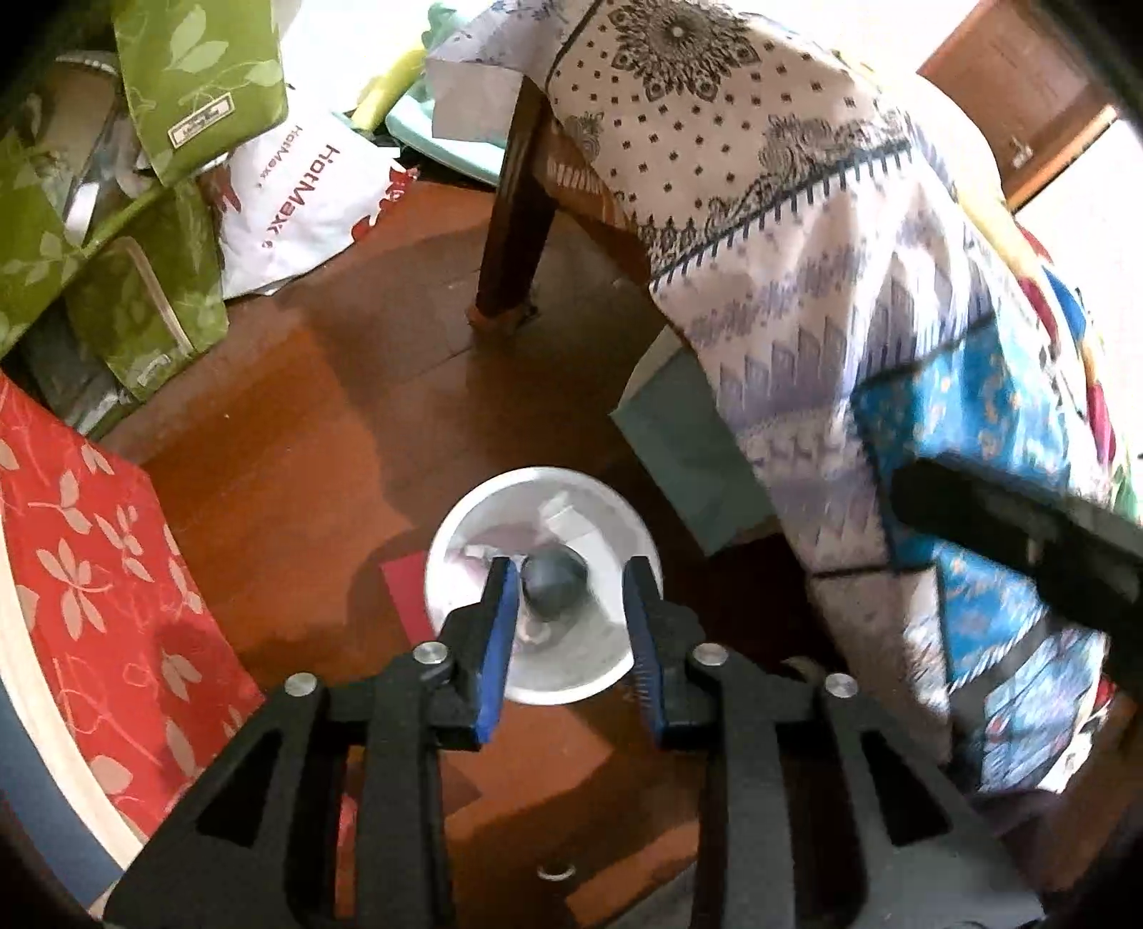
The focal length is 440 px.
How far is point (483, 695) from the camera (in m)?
0.072
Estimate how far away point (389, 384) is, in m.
0.528
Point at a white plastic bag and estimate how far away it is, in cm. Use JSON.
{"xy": [308, 194], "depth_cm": 43.4}
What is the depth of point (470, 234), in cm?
64.0
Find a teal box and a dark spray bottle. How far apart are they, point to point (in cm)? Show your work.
Teal box: at (686, 465), depth ~ 54.1 cm
Dark spray bottle: at (554, 583), depth ~ 45.7 cm
Gap in the image plane ~ 20.6 cm
Depth gap = 54.1 - 45.7 = 8.4 cm
Total distance = sqrt(gap in the image plane**2 + depth gap**2) = sqrt(20.6**2 + 8.4**2) = 22.2 cm
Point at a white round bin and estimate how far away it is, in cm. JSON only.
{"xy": [543, 476], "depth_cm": 34.1}
